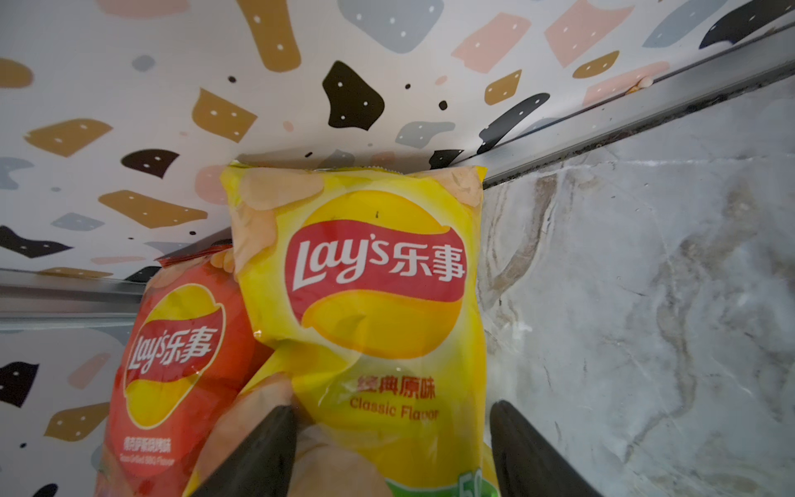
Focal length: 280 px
Q: Test item: indicate whether the red bag at (x=171, y=366) is located left or right of the gripper. If it isn't there, say "NOT_FOUND".
A: left
